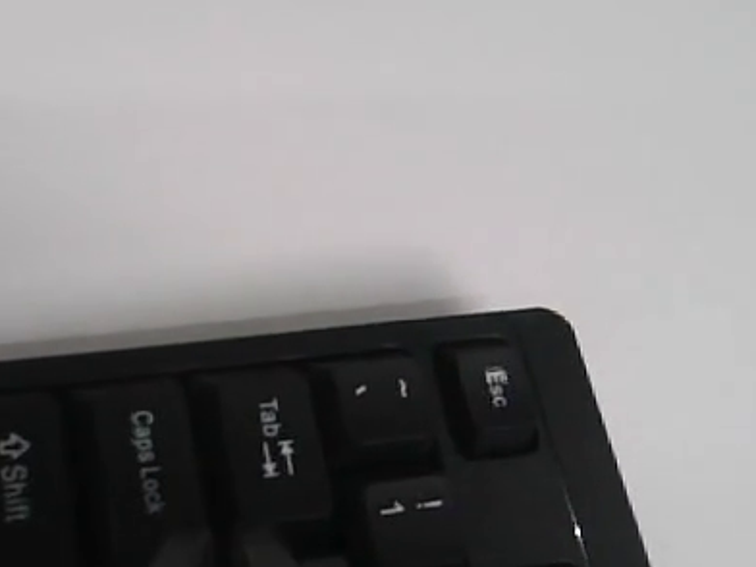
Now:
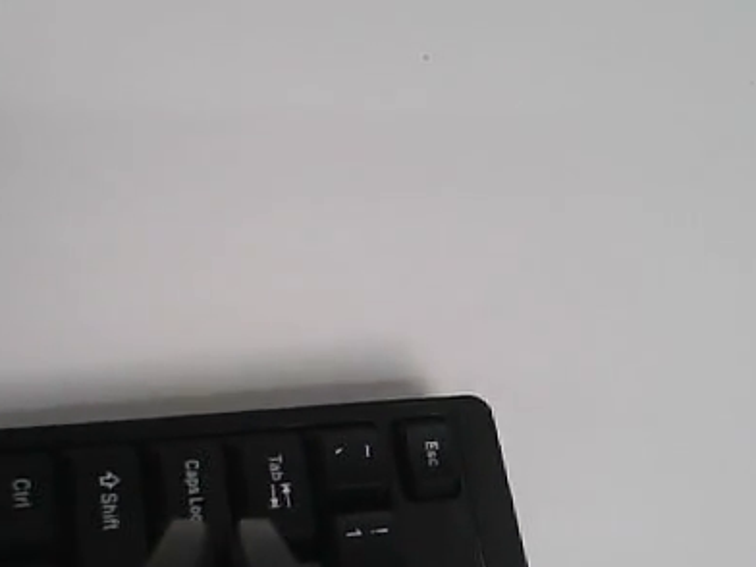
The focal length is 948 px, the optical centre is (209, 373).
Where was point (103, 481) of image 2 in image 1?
[4, 448]
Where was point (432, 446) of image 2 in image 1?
[497, 378]
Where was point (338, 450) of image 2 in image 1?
[359, 389]
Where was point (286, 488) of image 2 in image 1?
[286, 448]
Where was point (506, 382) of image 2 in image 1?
[576, 300]
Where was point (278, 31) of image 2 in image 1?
out of view
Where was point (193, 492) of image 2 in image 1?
[146, 459]
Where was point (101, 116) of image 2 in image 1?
out of view
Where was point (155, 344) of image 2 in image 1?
[87, 258]
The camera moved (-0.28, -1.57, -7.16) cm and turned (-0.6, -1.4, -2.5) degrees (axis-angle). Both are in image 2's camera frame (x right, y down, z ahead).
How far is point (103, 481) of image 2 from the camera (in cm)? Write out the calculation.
Match in image 1: (4, 448)
Lens distortion: small
Without the rotation = (4, 448) rotated by (0.6, 1.4, 2.5) degrees = (25, 429)
Shift in x = 25 - 103 = -78 px
Pixels from centre = 25 - 209 = -184 px
Depth = (focal length * move right - pixels from centre * move ahead) / shift = (948 * (-0.28) - (-184) * (-7.16)) / (-78) = (-265.44 - 1317.44) / (-78) = -1582.88 / (-78) = 20.3 cm
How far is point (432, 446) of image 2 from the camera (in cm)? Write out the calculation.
Match in image 1: (497, 378)
Lens distortion: small
Without the rotation = (497, 378) rotated by (0.6, 1.4, 2.5) degrees = (522, 381)
Shift in x = 522 - 432 = 90 px
Pixels from centre = 522 - 209 = 313 px
Depth = (focal length * move right - pixels from centre * move ahead) / shift = (948 * (-0.28) - 313 * (-7.16)) / 90 = (-265.44 - (-2241.08)) / 90 = 1975.64 / 90 = 22.0 cm
